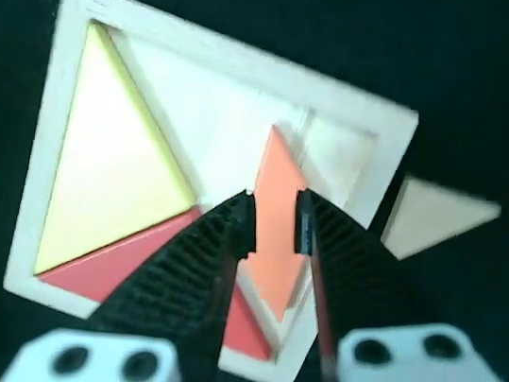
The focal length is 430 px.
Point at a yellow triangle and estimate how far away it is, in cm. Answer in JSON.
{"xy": [111, 156], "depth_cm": 15.1}
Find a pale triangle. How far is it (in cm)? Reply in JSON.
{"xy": [440, 213], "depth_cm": 14.8}
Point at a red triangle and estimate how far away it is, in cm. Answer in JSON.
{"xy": [111, 269], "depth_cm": 15.9}
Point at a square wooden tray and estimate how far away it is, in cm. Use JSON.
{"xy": [68, 5], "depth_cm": 13.6}
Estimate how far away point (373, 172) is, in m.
0.14
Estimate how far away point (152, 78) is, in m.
0.15
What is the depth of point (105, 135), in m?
0.15
